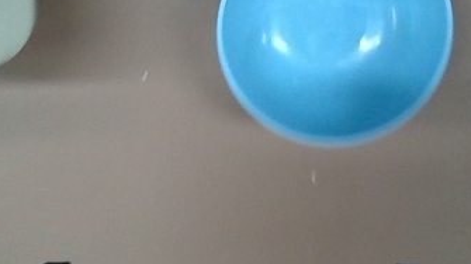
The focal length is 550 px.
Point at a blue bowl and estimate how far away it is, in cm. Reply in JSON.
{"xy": [336, 23], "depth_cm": 35.1}
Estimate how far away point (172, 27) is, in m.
0.37
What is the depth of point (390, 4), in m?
0.34
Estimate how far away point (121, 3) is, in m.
0.36
